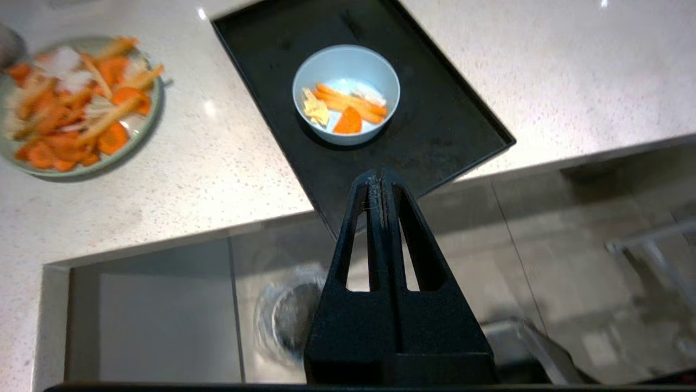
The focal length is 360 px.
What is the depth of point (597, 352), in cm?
110.9
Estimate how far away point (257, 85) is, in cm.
45.7
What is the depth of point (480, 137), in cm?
43.4
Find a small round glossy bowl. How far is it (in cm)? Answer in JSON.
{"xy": [346, 66], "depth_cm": 43.3}
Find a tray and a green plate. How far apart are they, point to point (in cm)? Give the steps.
Tray: pixel (443, 134), depth: about 43.6 cm
Green plate: pixel (85, 44), depth: about 45.3 cm
Difference in the image plane: about 47.1 cm
Depth difference = 45.3 - 43.6 = 1.7 cm
Total distance = sqrt(difference in the image plane^2 + depth difference^2) = sqrt(47.1^2 + 1.7^2) = 47.1 cm
